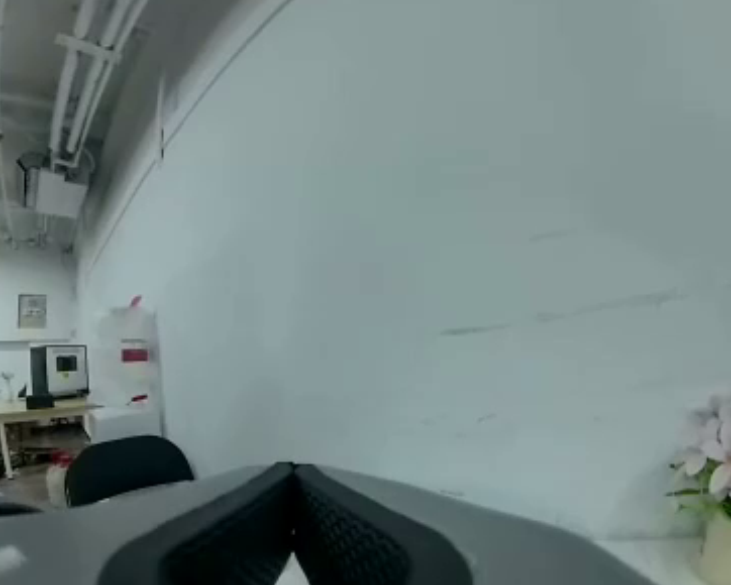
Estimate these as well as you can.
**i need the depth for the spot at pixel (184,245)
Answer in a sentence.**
Looking through the camera, the spot at pixel (184,245) is about 997mm away.

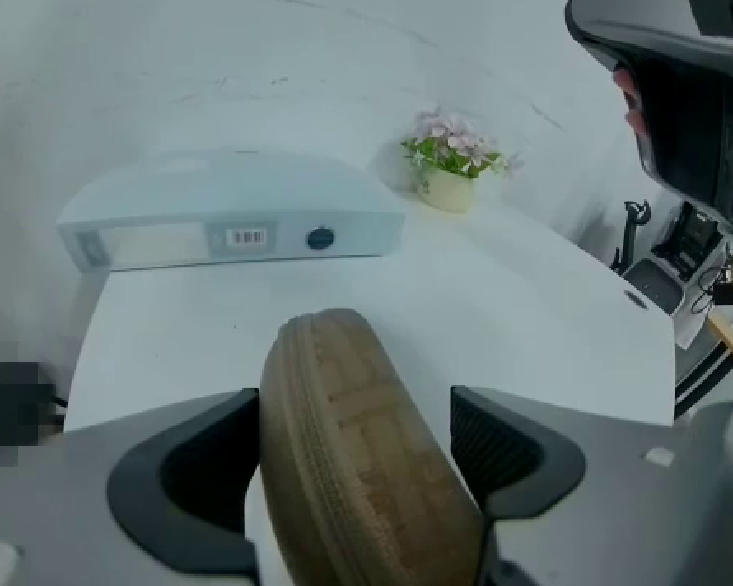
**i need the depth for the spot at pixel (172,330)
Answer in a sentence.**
Looking through the camera, the spot at pixel (172,330) is about 147mm away.

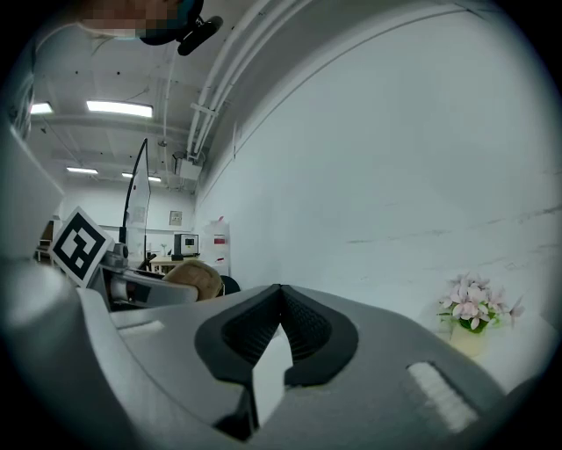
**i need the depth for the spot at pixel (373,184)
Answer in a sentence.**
Looking through the camera, the spot at pixel (373,184) is about 399mm away.

